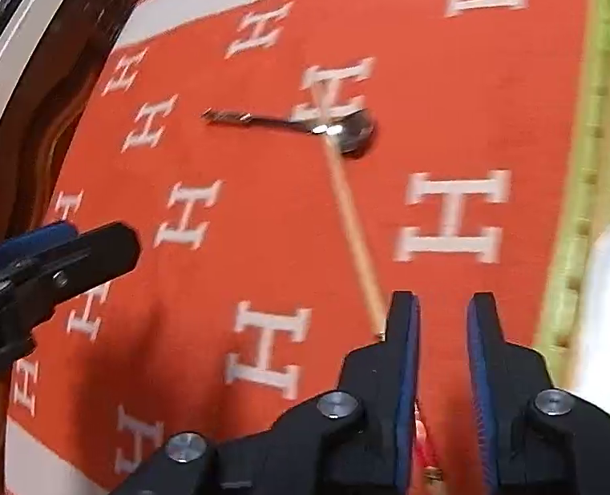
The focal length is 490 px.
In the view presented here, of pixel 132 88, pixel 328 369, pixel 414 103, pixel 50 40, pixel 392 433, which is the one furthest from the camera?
pixel 50 40

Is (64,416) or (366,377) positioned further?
(64,416)

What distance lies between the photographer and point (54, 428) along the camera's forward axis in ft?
1.101

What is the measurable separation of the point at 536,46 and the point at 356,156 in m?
0.113

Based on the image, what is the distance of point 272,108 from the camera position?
30.7cm

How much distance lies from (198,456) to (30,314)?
4.00 inches

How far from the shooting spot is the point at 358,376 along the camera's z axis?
9.1 centimetres

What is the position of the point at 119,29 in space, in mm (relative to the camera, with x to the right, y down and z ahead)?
(-283, -292, 622)

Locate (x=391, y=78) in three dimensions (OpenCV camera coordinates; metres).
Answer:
(0.047, -0.095, 0.263)

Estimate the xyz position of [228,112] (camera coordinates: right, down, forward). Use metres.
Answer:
(-0.056, -0.090, 0.329)

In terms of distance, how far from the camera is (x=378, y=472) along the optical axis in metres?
0.070

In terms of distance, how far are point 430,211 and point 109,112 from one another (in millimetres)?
340

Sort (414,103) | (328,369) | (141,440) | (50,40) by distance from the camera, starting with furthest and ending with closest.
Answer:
1. (50,40)
2. (141,440)
3. (414,103)
4. (328,369)

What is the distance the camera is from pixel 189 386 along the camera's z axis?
27.0cm

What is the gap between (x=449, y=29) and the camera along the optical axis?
0.832 feet

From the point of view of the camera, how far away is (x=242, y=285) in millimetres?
271

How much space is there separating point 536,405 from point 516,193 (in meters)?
0.150

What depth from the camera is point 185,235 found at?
1.015 ft

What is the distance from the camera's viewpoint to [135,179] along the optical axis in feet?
1.191

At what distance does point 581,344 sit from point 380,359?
0.346ft

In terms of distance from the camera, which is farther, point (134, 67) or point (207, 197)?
point (134, 67)

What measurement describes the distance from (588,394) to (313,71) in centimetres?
24.2

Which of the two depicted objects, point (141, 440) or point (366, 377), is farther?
point (141, 440)
